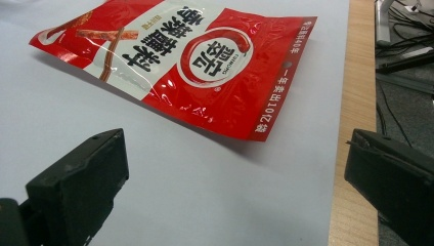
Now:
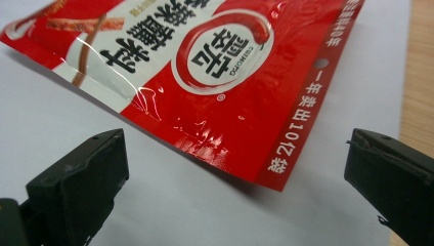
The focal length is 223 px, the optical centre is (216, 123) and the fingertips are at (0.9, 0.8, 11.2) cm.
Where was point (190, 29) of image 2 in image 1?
[189, 40]
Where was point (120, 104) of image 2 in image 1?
[140, 94]
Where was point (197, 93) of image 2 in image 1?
[198, 87]
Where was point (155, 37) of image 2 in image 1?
[162, 46]
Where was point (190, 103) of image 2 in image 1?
[194, 93]
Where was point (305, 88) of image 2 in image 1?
[277, 81]
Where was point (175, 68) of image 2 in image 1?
[180, 68]
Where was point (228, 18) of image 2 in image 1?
[218, 33]
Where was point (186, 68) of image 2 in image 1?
[189, 68]
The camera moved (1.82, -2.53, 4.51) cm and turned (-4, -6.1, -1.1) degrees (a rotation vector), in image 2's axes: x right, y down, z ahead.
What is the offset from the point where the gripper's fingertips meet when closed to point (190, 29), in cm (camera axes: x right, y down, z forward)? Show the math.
In image 1: (189, 40)
Lens distortion: small
With the camera's turn undone = (189, 40) rotated by (4, 6.1, 1.1) degrees = (214, 22)
Shift in x = 214 − 190 = 24 px
Pixels from centre = 214 − 216 = -2 px
Depth = (focal length × move right − pixels from centre × move ahead) ÷ shift = (223 × 1.82 − (-2) × 4.51) ÷ 24 = (405.86 − (-9.02)) ÷ 24 = 414.88 ÷ 24 = 17.3 cm
Right of the camera = (x − centre x) × depth ÷ focal length = (190 − 216) × 17.3 ÷ 223 = -2.0 cm
Down from the camera = (y − centre y) × depth ÷ focal length = (29 − 123) × 17.3 ÷ 223 = -7.3 cm
Offset = (right, down, depth) − fingertips = (-2.0, -7.3, 17.3) − (0.9, 0.8, 11.2) = (-2.9, -8.1, 6.1) cm
Between the fingers? no
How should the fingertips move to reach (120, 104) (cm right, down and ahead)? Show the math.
In image 1: (140, 94)
Lens distortion: small
With the camera's turn undone = (140, 94) rotated by (4, 6.1, 1.1) degrees = (166, 78)
Shift in x = 166 − 120 = 46 px
Pixels from centre = 166 − 216 = -50 px
Depth = (focal length × move right − pixels from centre × move ahead) ÷ shift = (223 × 1.82 − (-50) × 4.51) ÷ 46 = (405.86 − (-225.5)) ÷ 46 = 631.36 ÷ 46 = 13.7 cm
Right of the camera = (x − centre x) × depth ÷ focal length = (120 − 216) × 13.7 ÷ 223 = -5.9 cm
Down from the camera = (y − centre y) × depth ÷ focal length = (104 − 123) × 13.7 ÷ 223 = -1.2 cm
Offset = (right, down, depth) − fingertips = (-5.9, -1.2, 13.7) − (0.9, 0.8, 11.2) = (-6.8, -2.0, 2.5) cm
Between the fingers? no
